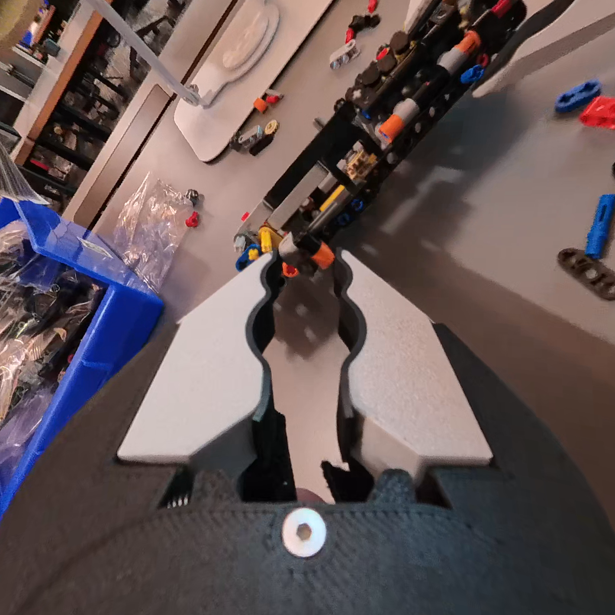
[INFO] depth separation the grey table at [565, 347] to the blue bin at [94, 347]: 0.136 metres.
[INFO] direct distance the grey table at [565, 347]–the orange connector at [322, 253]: 0.094 metres.
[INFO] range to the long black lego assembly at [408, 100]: 0.134 metres.
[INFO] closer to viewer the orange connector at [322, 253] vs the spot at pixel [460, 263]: The orange connector at [322, 253].
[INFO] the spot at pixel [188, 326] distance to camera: 0.094 metres.
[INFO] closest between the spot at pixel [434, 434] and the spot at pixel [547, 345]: The spot at pixel [434, 434].
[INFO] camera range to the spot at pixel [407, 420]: 0.070 metres.
